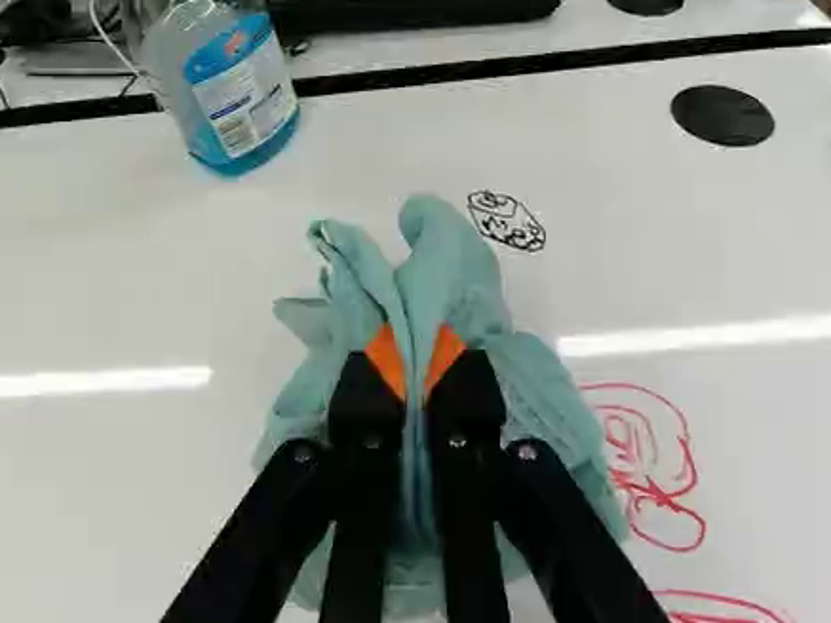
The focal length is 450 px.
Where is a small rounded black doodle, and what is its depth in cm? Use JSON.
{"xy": [508, 221], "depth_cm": 37.0}
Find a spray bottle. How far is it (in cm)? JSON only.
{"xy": [238, 101], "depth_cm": 36.9}
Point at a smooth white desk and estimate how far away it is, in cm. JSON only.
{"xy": [35, 527], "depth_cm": 25.9}
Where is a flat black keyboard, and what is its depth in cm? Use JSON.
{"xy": [405, 0], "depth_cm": 52.1}
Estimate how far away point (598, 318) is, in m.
0.315
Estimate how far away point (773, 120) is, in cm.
41.6
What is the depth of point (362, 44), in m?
0.523
